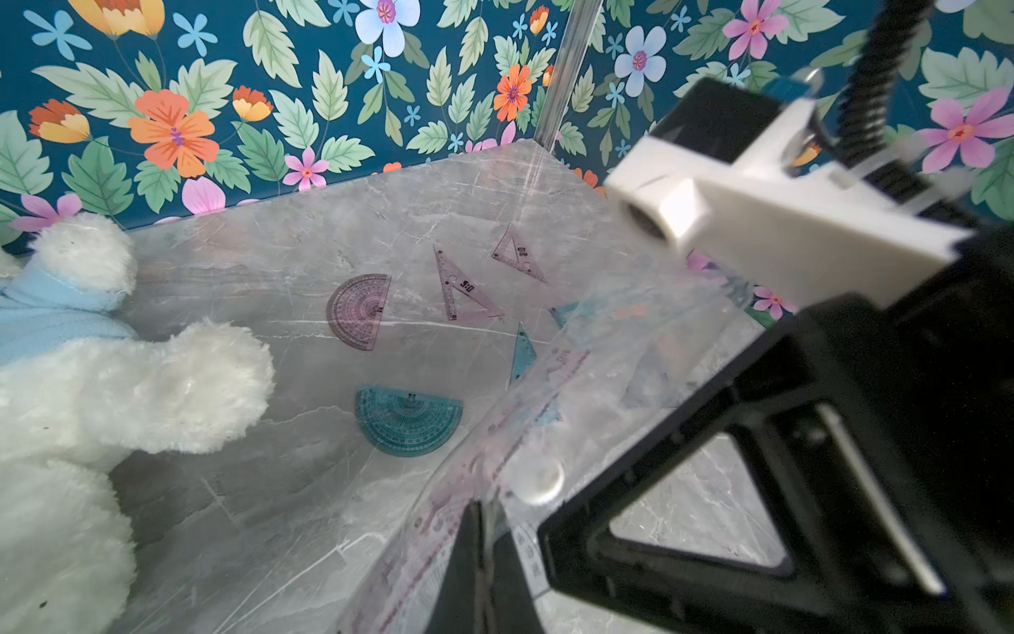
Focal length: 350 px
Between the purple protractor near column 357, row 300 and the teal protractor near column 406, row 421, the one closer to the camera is the teal protractor.
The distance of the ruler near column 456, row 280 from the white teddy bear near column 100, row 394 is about 31.1 cm.
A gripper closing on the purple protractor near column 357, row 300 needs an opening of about 5.7 cm.
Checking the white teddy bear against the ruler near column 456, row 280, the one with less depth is the white teddy bear.
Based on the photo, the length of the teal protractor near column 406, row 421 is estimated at 8.9 cm.
